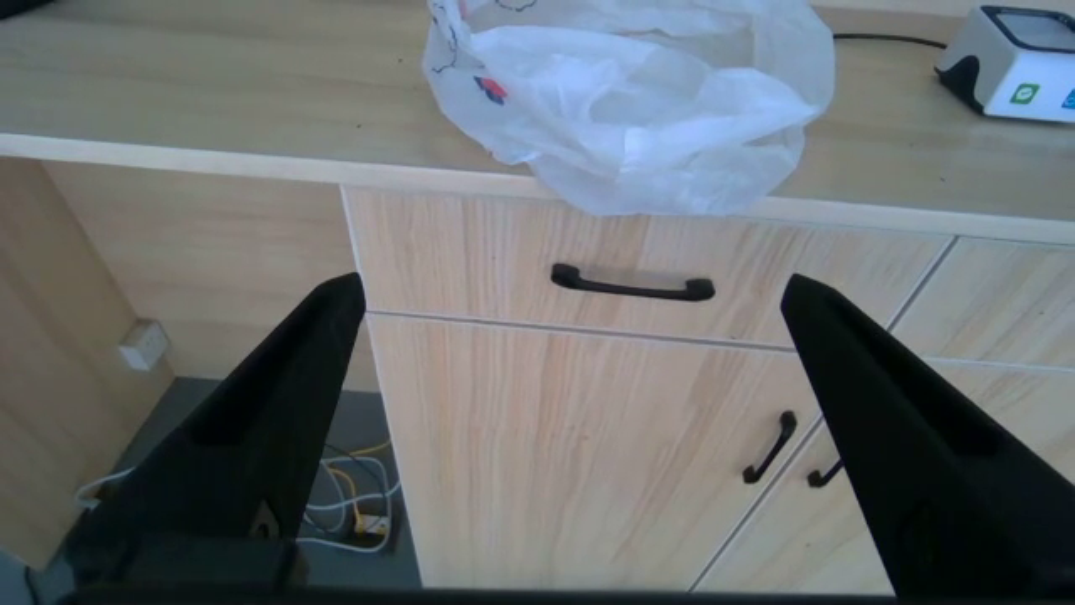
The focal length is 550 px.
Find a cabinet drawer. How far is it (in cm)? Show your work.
Location: (461, 254)
Endpoints: (358, 247), (907, 295)
Apparent size = √((907 − 358)² + (295 − 247)²) = 551 px
True size ≈ 43.4 cm
Depth = focal length × true size ÷ apparent size = 550 × 43.4 ÷ 551 = 43.3 cm
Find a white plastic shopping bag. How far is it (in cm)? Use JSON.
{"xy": [650, 98], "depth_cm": 30.4}
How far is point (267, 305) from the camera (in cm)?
111.4
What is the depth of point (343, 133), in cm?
40.8
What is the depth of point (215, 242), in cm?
99.8
